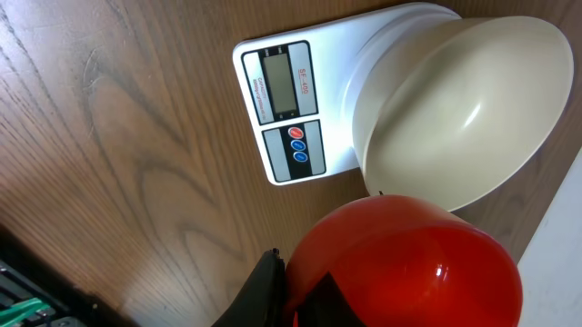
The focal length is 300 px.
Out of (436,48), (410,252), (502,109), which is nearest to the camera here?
(410,252)

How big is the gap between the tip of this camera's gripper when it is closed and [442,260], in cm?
5.0

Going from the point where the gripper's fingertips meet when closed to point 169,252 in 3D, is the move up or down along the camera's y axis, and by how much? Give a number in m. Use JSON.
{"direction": "down", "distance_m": 0.076}

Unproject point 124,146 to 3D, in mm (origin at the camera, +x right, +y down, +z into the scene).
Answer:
(-156, -16, 269)

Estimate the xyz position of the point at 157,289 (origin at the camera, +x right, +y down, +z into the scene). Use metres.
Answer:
(-0.186, 0.172, 0.401)

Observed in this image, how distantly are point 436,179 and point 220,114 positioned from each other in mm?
218

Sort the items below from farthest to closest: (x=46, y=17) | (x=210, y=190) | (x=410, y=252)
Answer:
(x=210, y=190) > (x=46, y=17) > (x=410, y=252)

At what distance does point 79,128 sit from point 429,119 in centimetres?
31.8

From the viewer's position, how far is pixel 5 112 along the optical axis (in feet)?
0.75

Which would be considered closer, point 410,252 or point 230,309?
point 230,309

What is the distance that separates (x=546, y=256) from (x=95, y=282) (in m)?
0.77

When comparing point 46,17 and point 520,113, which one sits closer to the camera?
point 46,17

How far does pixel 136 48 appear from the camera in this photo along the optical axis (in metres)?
0.23

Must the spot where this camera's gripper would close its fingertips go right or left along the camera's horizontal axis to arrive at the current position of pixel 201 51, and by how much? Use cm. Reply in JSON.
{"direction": "left", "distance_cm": 7.4}

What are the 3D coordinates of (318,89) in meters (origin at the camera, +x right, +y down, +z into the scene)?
(0.022, -0.065, 0.259)

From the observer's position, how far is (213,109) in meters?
0.27

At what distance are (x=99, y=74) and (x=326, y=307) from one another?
25.3cm

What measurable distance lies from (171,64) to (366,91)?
15.6cm

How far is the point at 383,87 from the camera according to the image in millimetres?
197

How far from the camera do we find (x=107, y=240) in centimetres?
33.0

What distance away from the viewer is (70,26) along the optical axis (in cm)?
20.8

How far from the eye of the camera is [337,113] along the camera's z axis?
277 millimetres

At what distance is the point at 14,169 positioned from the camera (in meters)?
0.26

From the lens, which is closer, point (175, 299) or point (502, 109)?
point (502, 109)

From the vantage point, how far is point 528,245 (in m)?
0.60

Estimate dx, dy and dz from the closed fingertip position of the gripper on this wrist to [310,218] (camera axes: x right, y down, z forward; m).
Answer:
(0.023, 0.038, 0.293)

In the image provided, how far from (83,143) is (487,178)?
0.37 metres
